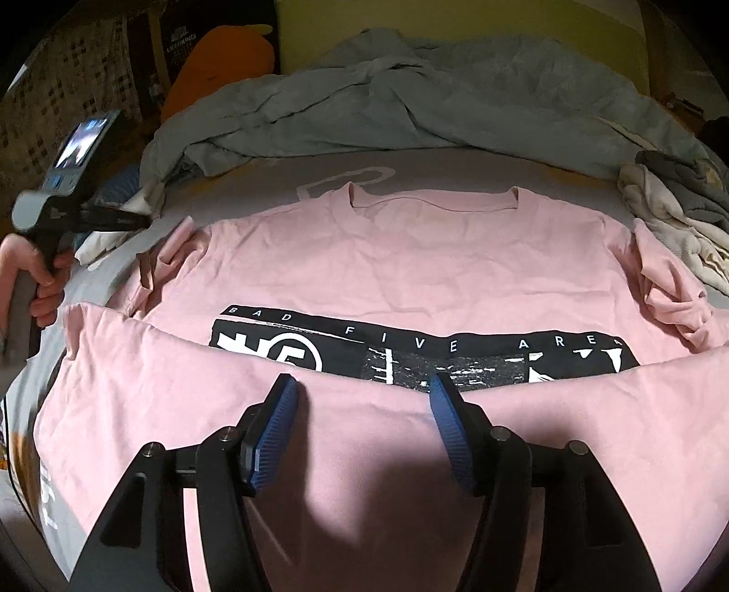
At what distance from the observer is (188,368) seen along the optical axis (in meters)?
0.127

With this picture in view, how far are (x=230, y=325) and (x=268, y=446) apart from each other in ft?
0.321

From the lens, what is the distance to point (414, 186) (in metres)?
0.274

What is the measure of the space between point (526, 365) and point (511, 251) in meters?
0.088

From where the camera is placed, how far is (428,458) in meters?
0.087

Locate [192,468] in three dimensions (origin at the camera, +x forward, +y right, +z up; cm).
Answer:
(6.2, -5.2, -4.8)

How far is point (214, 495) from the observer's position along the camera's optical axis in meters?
0.048

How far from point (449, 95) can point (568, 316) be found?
386 mm

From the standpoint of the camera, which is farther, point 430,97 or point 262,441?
point 430,97

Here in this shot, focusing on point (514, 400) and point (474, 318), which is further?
point (474, 318)

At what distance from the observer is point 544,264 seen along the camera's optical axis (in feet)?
0.491

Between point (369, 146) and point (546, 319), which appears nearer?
point (546, 319)

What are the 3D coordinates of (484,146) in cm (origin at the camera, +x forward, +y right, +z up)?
(33.6, 17.7, 23.8)

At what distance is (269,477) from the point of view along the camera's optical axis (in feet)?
0.227

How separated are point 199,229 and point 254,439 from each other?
0.256 meters

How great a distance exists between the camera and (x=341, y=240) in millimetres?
201

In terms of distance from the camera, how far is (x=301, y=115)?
448 mm
